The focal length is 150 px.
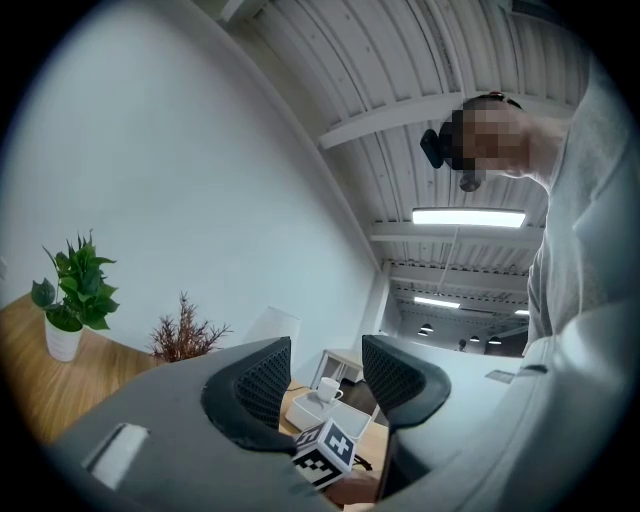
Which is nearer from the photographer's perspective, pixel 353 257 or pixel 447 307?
pixel 353 257

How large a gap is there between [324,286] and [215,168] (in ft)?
5.162

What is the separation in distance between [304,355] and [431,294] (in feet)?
12.121

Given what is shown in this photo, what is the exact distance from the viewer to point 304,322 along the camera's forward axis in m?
1.544

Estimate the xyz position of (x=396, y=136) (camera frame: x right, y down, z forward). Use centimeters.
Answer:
(77.8, -124.3, 122.4)

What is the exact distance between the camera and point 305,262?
154.5 cm

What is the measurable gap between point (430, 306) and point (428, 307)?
65 mm

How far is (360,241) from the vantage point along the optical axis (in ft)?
8.113

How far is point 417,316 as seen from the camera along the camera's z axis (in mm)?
3811

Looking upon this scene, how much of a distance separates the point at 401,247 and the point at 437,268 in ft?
3.433

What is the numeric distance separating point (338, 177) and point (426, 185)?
1107 mm

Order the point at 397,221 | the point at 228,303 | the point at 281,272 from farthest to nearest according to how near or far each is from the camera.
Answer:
the point at 397,221 → the point at 281,272 → the point at 228,303

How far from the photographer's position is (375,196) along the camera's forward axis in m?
2.050

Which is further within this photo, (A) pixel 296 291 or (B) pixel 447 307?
(B) pixel 447 307

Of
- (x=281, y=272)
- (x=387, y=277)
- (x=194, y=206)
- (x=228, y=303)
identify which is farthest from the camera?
(x=387, y=277)

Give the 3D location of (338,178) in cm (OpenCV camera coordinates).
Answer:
(20.9, -94.7, 170.8)

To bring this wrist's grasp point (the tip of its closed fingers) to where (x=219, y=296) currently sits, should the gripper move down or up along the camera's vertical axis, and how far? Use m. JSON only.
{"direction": "down", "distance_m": 0.231}

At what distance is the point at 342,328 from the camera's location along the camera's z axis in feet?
7.041

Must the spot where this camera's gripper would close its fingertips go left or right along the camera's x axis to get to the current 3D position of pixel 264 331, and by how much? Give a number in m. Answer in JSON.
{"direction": "left", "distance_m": 0.208}

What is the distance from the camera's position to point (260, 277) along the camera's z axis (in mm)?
1171

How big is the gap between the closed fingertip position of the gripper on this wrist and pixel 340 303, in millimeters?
2062

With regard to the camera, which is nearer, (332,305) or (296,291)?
(296,291)

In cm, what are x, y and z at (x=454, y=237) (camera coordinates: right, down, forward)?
(174.7, -24.7, 159.7)

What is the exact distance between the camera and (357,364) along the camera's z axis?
5.015 ft

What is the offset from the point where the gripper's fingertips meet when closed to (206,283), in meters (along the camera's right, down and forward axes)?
(-0.780, 0.130, 0.755)

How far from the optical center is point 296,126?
3.990 feet

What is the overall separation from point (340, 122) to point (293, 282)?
5.757ft
